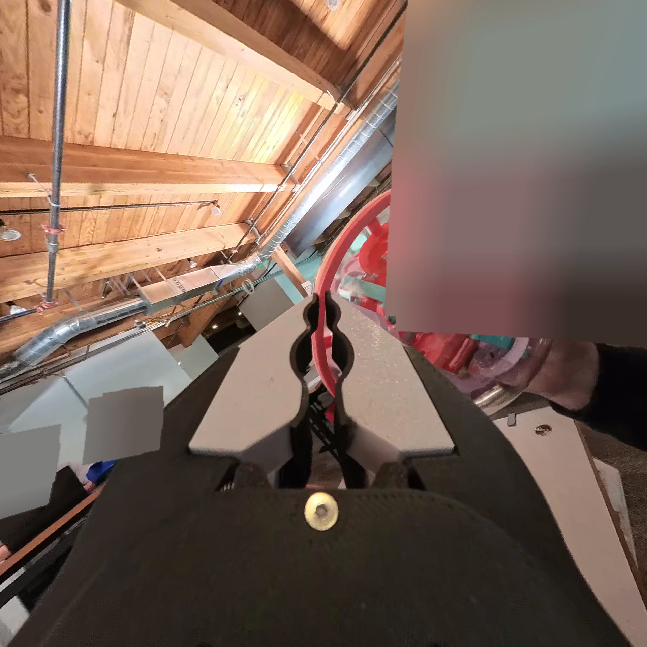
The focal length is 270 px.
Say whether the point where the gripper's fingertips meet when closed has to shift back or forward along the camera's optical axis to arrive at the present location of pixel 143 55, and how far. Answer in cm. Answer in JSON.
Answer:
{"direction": "forward", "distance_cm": 177.2}

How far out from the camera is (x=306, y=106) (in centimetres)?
350.6

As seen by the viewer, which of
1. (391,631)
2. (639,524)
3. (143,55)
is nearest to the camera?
(391,631)

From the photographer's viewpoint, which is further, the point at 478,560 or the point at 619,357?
the point at 619,357

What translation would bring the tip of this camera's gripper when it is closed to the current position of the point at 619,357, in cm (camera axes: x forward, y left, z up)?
(10.1, -27.5, -4.7)

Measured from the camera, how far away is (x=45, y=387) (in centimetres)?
364.1

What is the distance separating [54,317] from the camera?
3562mm

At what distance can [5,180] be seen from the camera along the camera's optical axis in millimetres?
1664

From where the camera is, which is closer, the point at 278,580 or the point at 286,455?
the point at 278,580

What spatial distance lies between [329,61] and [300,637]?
14.088 ft

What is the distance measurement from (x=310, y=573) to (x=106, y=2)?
9.154ft

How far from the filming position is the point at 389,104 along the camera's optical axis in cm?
317.5

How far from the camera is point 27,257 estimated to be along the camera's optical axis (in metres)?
2.614

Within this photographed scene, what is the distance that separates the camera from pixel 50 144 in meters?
1.980

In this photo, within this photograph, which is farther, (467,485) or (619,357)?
(619,357)

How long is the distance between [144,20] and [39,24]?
22.95 inches

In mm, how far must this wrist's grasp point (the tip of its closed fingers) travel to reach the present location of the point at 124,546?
123

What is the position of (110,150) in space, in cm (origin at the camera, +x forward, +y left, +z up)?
(228.6, 179.5, 145.7)

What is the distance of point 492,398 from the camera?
0.586ft

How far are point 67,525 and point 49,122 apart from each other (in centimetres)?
254.0

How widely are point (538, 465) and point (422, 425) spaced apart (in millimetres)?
737

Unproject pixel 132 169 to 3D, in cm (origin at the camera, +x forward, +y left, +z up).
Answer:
(234.4, 165.1, 133.1)

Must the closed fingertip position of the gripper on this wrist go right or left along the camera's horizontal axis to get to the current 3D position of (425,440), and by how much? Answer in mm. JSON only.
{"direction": "right", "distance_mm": 24}

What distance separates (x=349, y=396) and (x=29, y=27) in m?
2.701

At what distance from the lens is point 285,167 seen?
169.02 inches

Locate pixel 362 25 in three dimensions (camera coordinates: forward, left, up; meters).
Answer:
(2.972, -0.426, 3.260)

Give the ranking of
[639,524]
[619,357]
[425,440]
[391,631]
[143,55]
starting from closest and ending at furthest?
[391,631] < [425,440] < [619,357] < [639,524] < [143,55]
